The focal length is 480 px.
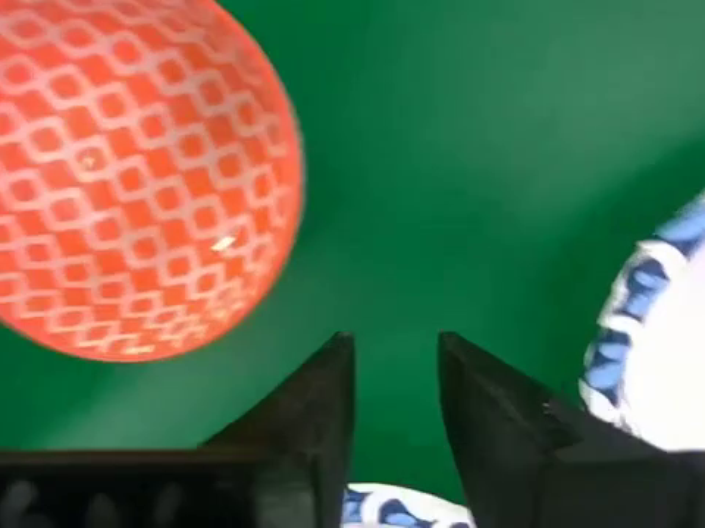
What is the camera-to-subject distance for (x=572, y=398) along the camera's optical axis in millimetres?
235

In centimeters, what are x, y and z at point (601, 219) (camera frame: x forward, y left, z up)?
(21.5, -11.3, 2.0)

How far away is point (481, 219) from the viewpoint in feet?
0.720

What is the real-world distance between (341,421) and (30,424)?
26.8 centimetres

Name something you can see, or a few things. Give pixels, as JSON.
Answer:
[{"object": "orange-red bowl", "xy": [103, 176]}]

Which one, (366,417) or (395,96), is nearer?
(395,96)

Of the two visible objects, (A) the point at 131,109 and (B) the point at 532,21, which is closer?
(A) the point at 131,109

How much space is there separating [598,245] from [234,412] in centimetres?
20.1

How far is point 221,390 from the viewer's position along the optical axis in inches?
9.87

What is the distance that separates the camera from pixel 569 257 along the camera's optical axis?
220 millimetres

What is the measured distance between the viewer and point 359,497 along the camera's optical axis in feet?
0.789

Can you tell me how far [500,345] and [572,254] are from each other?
0.180 ft

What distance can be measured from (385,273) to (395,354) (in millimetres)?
42

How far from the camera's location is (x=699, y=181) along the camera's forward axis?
20.7cm

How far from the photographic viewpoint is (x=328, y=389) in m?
0.075

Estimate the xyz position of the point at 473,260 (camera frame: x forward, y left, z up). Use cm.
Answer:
(22.4, -5.7, 0.2)

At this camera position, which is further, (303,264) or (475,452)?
(303,264)

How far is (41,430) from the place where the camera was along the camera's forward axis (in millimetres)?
265
